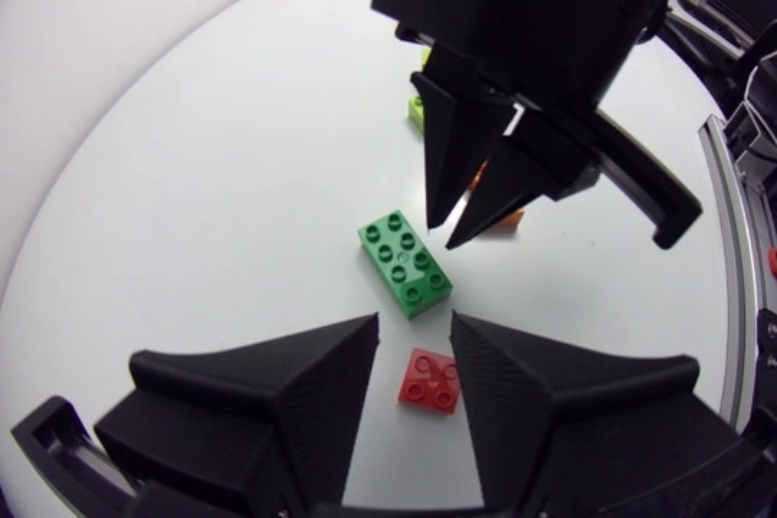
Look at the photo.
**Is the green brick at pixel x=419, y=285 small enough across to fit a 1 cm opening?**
Nope.

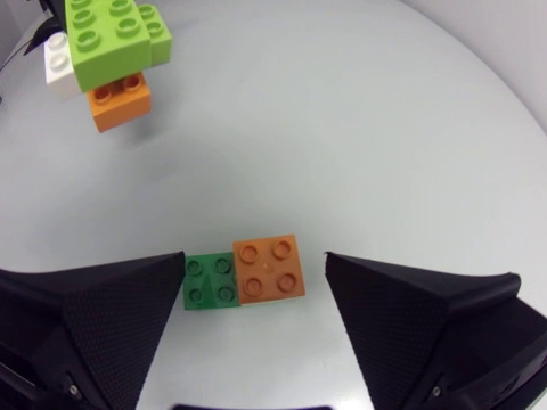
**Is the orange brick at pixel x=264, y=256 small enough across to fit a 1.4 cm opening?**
Nope.

